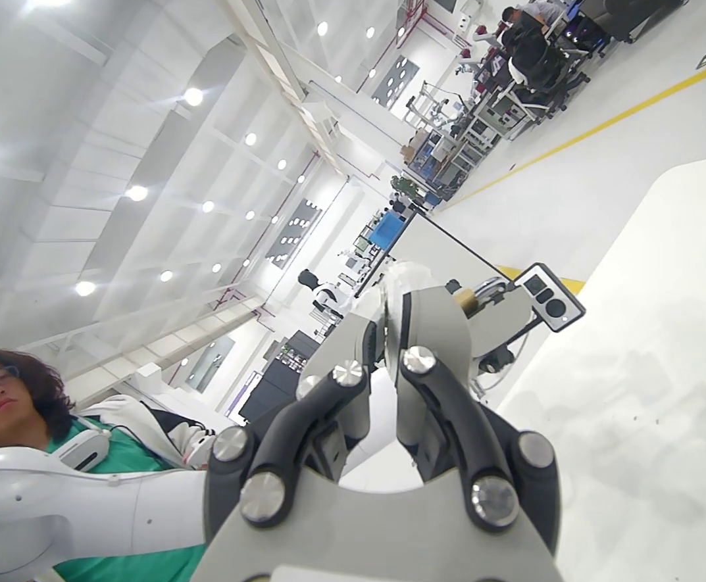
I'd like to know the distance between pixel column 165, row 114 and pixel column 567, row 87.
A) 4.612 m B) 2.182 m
A
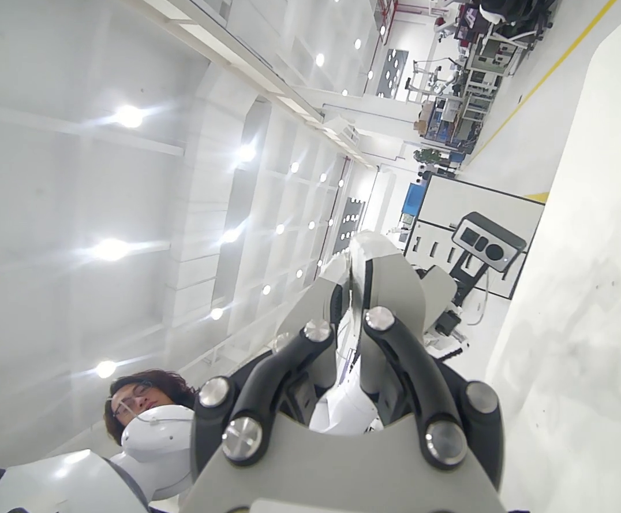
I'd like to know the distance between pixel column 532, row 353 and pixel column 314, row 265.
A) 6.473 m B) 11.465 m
A
